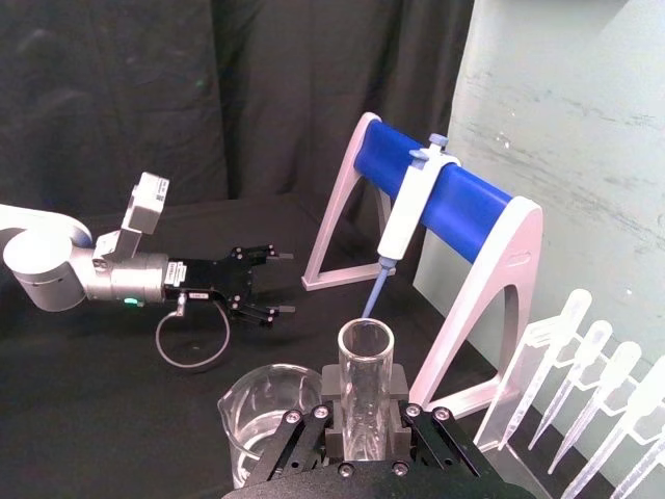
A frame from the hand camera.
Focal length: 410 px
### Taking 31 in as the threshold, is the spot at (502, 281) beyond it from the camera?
No.

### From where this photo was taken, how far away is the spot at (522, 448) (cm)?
Estimated at 44.2 cm.

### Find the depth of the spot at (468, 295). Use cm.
I'd estimate 36.9 cm.

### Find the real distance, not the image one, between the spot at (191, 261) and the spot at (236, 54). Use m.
Approximately 0.466 m.

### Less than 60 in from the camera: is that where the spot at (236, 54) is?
Yes.

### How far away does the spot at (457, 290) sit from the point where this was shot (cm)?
Estimated at 102.0 cm.

